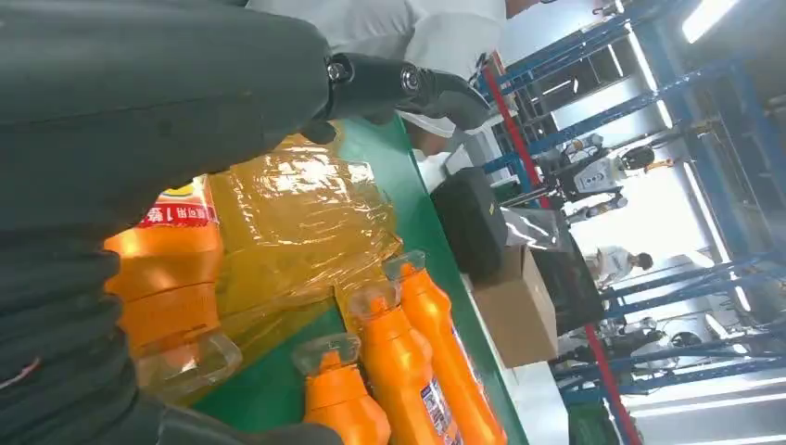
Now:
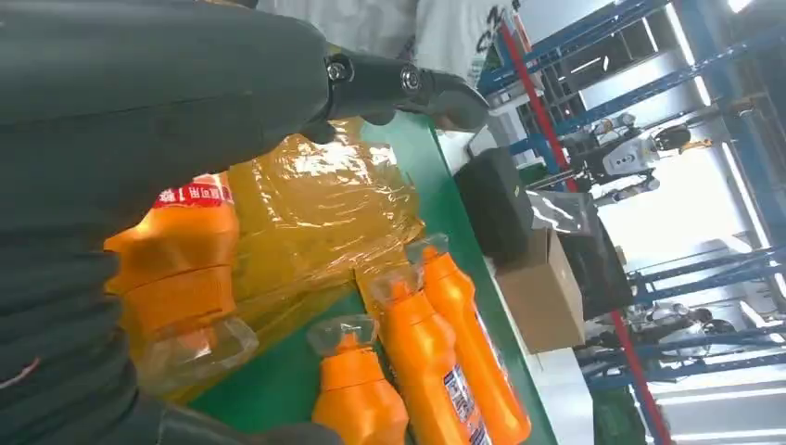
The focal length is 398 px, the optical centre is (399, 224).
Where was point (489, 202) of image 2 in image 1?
[465, 220]
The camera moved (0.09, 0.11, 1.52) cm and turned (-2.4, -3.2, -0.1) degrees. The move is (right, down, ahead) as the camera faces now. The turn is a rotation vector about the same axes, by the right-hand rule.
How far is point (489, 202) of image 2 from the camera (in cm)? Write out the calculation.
In image 1: (465, 220)
Lens distortion: small
Corrected for the turn = (465, 220) rotated by (2.4, 3.2, 0.1) degrees = (488, 203)
Shift in x = 488 - 489 = -1 px, too small to triangulate
Depth: about 86.2 cm
